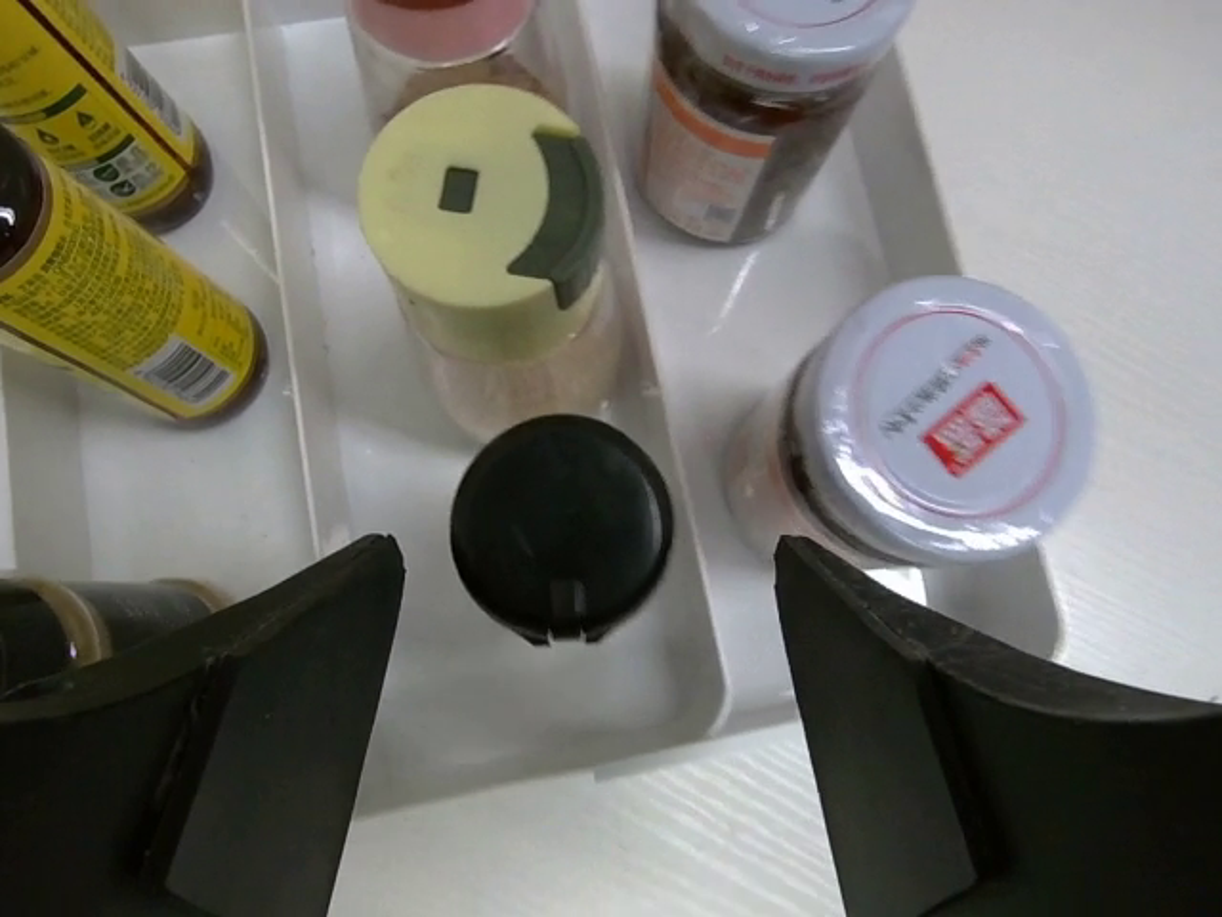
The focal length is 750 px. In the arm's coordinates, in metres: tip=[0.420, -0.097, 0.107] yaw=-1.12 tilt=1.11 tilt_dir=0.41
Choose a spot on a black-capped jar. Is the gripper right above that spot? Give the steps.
Black-capped jar: at (560, 526)
Where the gripper would land: (587, 550)
Error right in the picture ≈ -0.005 m
Error up in the picture ≈ 0.001 m
Picture right, in the arm's axes = (cos(yaw), sin(yaw)) = (cos(-1.12), sin(-1.12)) = (0.436, -0.900)
Picture up, in the arm's axes = (-sin(yaw), cos(yaw)) = (0.900, 0.436)
Move = error right · picture right + error up · picture up = -0.005 · (0.436, -0.900) + 0.001 · (0.900, 0.436) = (-0.001, 0.005) m
New position = tip + move = (0.420, -0.097) + (-0.001, 0.005) = (0.419, -0.092) m
Length of the move = √((-0.001)² + 0.005²) = 0.005 m
Lined up (within 0.02 m)? 0.005 < 0.02, so yes
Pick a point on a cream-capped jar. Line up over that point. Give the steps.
Cream-capped jar: at (482, 220)
Where the gripper would land: (587, 550)
Error right in the picture ≈ -0.020 m
Error up in the picture ≈ 0.059 m
Picture right, in the arm's axes = (cos(yaw), sin(yaw)) = (cos(-1.12), sin(-1.12)) = (0.436, -0.900)
Picture up, in the arm's axes = (-sin(yaw), cos(yaw)) = (0.900, 0.436)
Move = error right · picture right + error up · picture up = -0.020 · (0.436, -0.900) + 0.059 · (0.900, 0.436) = (0.044, 0.044) m
New position = tip + move = (0.420, -0.097) + (0.044, 0.044) = (0.464, -0.053) m
Length of the move = √(0.044² + 0.044²) = 0.062 m
Lined up to begin with (within 0.02 m)? 0.062 ≥ 0.02, so no
